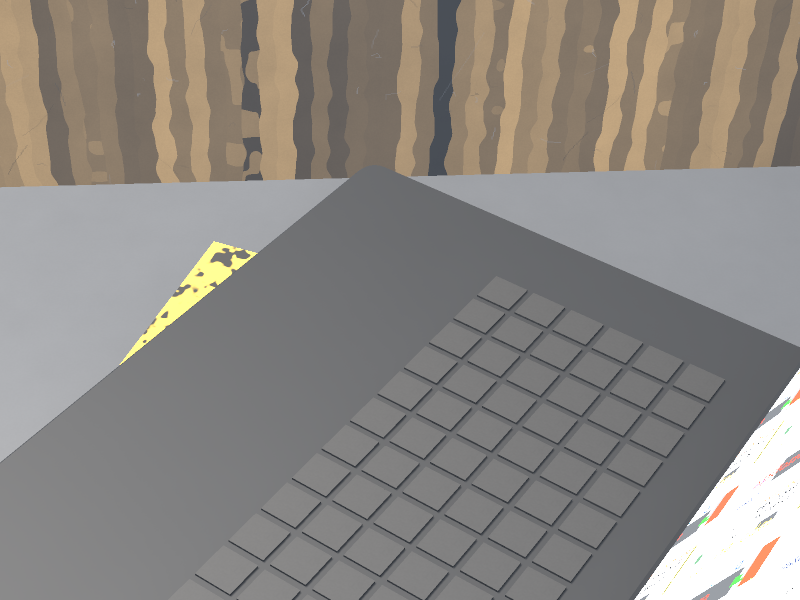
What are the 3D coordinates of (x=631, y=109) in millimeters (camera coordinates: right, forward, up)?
(126, 838, 104)

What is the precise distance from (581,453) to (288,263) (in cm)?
16.5

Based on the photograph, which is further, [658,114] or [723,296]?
[658,114]

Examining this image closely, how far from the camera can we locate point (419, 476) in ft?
1.925

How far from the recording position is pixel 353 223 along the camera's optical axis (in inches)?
27.77

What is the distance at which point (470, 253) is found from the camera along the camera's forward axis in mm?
692

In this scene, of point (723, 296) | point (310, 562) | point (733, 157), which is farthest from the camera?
point (733, 157)

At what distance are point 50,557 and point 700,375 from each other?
0.271 m

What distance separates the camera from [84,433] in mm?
599

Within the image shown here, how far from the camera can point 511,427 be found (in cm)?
60.9

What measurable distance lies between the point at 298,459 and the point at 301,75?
27.7cm

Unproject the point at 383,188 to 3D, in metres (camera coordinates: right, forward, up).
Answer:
(-0.008, 0.727, 0.053)

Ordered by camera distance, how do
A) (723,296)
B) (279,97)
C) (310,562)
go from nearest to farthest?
(310,562), (723,296), (279,97)

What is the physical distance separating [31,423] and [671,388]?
26.1 cm

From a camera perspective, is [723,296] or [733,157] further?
[733,157]

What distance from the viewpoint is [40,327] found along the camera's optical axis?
2.172ft

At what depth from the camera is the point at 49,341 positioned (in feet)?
2.151

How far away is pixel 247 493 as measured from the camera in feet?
1.898

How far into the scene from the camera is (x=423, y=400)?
620 mm

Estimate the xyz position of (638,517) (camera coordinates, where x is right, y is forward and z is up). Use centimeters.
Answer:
(9.0, 57.7, -8.2)

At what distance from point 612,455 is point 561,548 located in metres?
0.054

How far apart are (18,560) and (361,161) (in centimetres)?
35.8

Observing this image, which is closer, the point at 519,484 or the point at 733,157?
the point at 519,484
